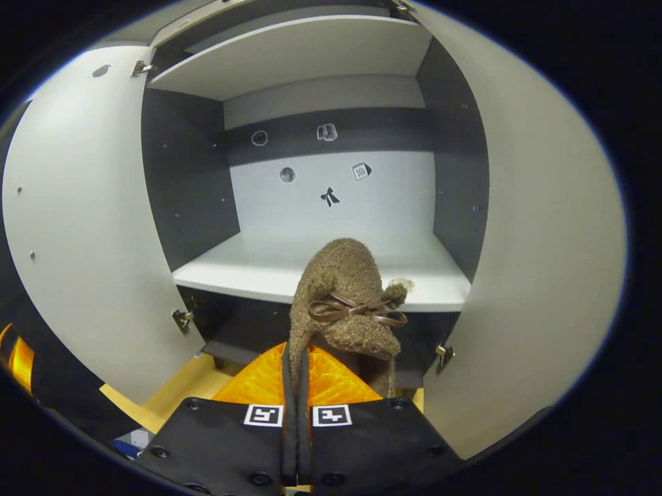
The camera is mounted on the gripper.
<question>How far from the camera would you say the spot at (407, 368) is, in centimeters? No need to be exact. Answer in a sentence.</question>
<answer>Seen from the camera, the spot at (407, 368) lies at a depth of 33 centimeters.</answer>
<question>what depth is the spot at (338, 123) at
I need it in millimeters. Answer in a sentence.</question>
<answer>The camera is separated from the spot at (338, 123) by 443 millimeters.</answer>
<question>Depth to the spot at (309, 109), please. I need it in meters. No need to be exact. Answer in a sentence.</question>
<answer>The distance from the camera to the spot at (309, 109) is 0.44 meters.</answer>
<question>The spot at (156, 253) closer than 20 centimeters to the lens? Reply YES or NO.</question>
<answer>NO</answer>
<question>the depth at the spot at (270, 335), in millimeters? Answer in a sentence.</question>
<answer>In camera coordinates, the spot at (270, 335) has a depth of 415 millimeters.</answer>
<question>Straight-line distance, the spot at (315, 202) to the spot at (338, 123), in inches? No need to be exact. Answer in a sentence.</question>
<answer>Measured point to point, the spot at (315, 202) and the spot at (338, 123) are 9 inches apart.</answer>
